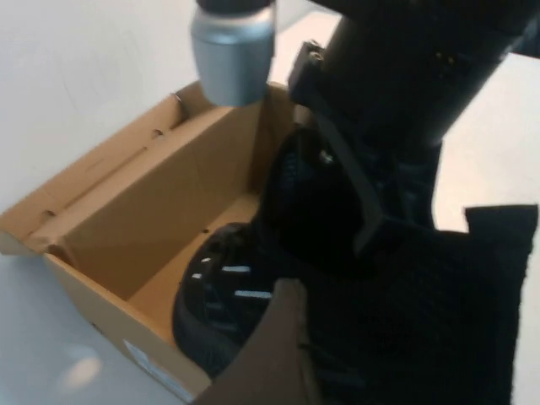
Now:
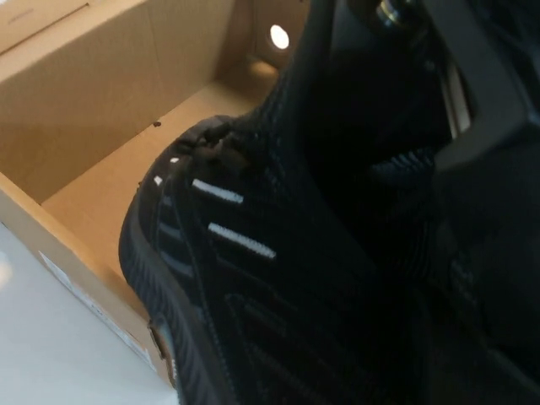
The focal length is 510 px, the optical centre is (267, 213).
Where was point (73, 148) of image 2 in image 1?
[143, 258]
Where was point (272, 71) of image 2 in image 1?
hidden
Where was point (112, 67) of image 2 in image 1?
[168, 193]
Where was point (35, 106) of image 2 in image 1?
[115, 230]
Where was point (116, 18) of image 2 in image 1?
[168, 158]
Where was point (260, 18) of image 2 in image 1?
[277, 139]
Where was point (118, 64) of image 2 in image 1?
[172, 191]
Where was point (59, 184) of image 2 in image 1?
[134, 288]
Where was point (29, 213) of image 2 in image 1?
[120, 306]
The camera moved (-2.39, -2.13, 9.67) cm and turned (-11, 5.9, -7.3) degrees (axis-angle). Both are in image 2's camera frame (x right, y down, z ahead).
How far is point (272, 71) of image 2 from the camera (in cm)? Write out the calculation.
In image 1: hidden, so can't triangulate
Depth ≈ 52.9 cm
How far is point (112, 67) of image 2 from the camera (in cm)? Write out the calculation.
In image 1: (168, 193)
Lens distortion: small
Without the rotation = (168, 193) rotated by (11, -5.9, 7.3) degrees = (118, 74)
Disparity in y = 74 − 67 = 7 px, too small to triangulate
Depth ≈ 40.7 cm
